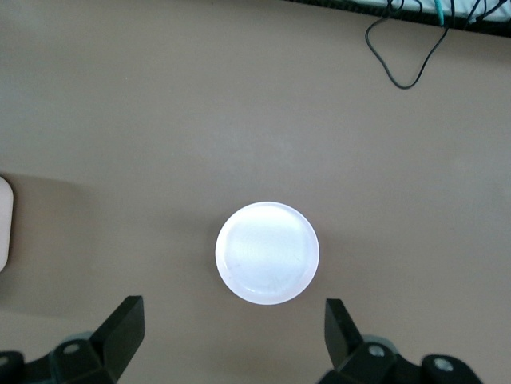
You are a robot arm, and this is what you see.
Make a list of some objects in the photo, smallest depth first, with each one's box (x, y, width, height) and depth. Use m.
1. white plastic object: [0, 177, 14, 94], 0.548 m
2. white plastic object: [216, 202, 103, 103], 0.558 m

